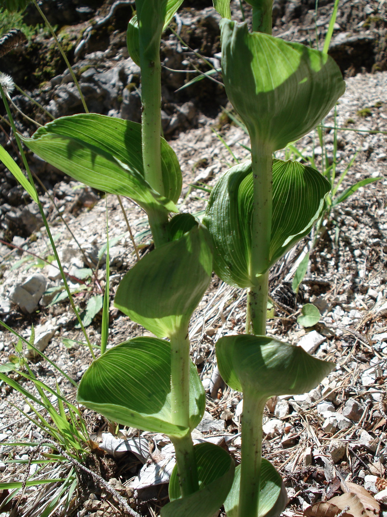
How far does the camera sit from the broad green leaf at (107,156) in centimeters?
16.2

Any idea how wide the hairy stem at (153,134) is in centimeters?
0.7

